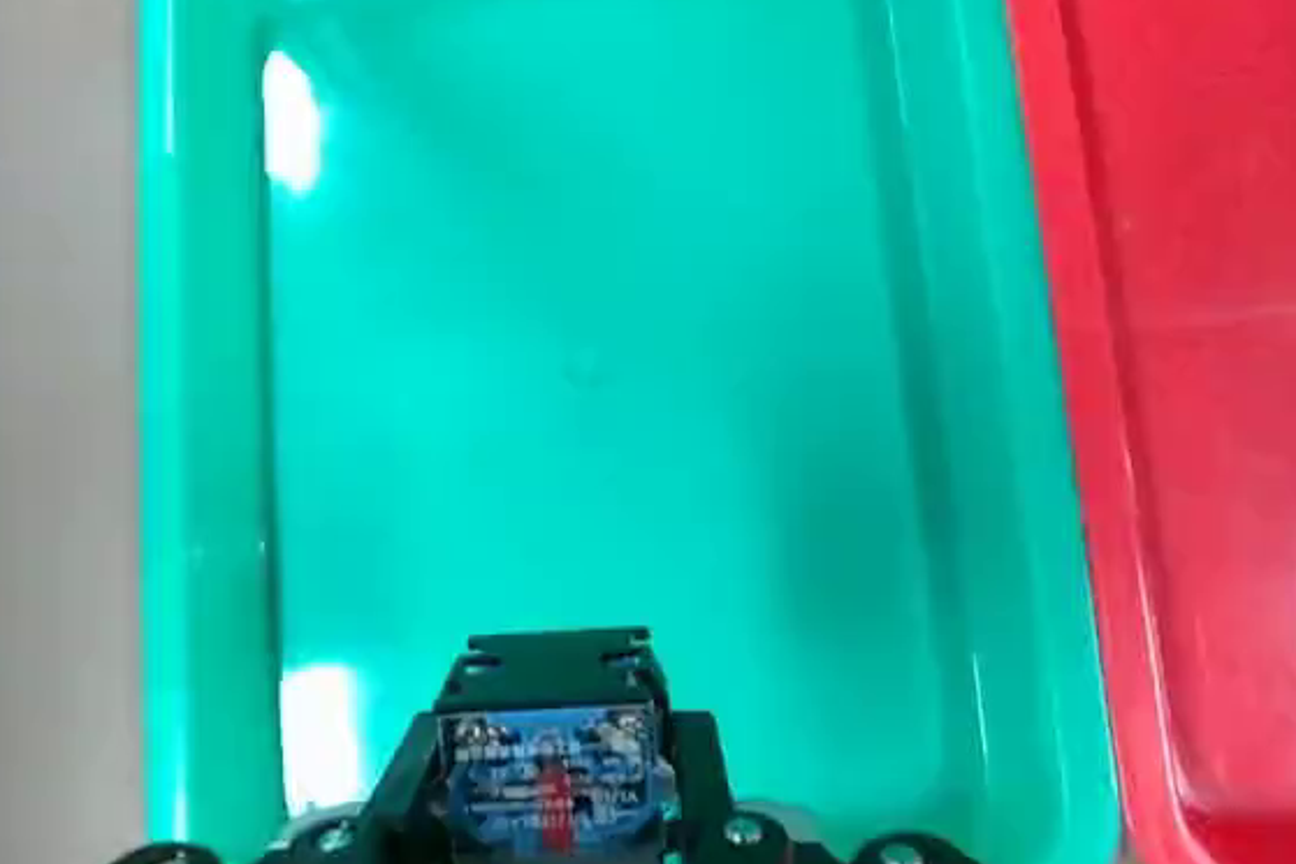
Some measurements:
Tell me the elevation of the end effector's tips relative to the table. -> Roughly 11.8 centimeters
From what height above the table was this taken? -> Roughly 27.7 centimeters
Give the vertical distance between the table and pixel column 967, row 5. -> Roughly 2.8 centimeters
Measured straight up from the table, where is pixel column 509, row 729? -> Roughly 14.8 centimeters
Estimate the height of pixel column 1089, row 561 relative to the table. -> Roughly 2.9 centimeters
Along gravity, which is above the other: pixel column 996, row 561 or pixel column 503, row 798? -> Pixel column 503, row 798
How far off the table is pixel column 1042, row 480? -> Roughly 2.7 centimeters
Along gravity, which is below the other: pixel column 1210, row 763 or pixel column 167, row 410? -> Pixel column 1210, row 763
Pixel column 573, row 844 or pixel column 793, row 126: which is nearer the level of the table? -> Pixel column 793, row 126
